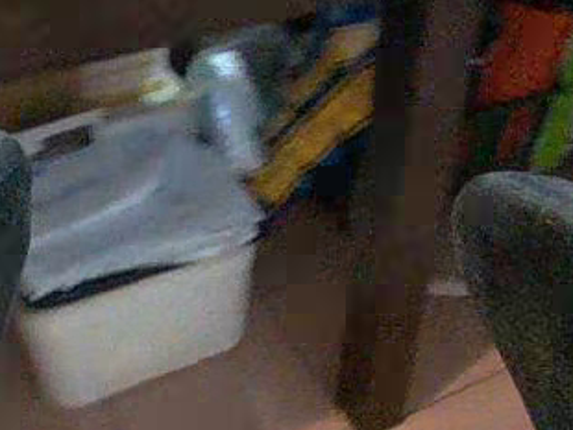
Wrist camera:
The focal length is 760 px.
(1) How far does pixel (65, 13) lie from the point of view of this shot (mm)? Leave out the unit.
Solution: 457
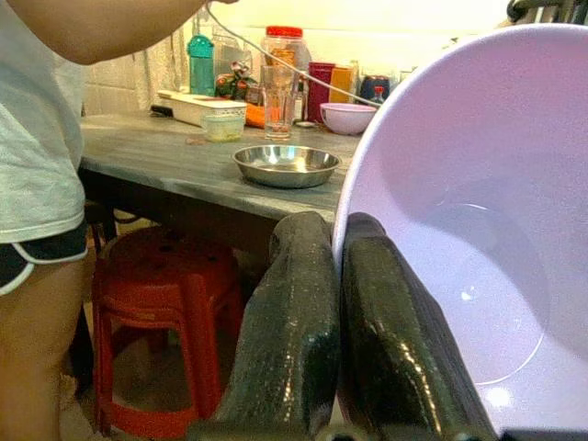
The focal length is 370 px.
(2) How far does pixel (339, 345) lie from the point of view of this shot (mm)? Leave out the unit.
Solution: 59
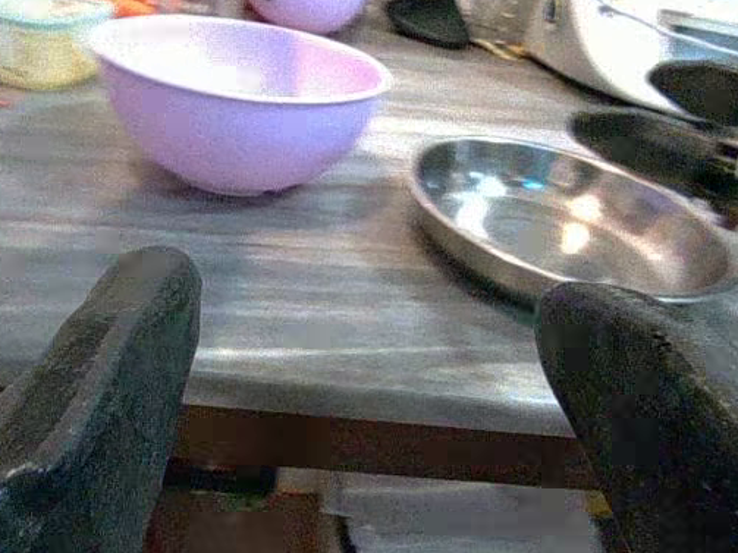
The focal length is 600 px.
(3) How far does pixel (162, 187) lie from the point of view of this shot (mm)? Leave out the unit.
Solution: 290
